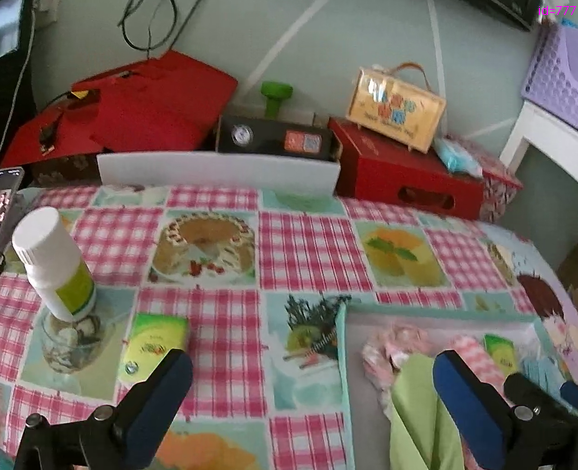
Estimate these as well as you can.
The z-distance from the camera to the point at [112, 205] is 13 in.
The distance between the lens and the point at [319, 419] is 7 in.
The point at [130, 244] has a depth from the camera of 11 in.
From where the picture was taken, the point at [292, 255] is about 12 in away.
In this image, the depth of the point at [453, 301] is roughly 12 in.
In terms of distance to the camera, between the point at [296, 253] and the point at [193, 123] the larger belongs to the point at [193, 123].
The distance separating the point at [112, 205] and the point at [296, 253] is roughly 10 in.
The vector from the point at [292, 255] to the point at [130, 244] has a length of 7 in.
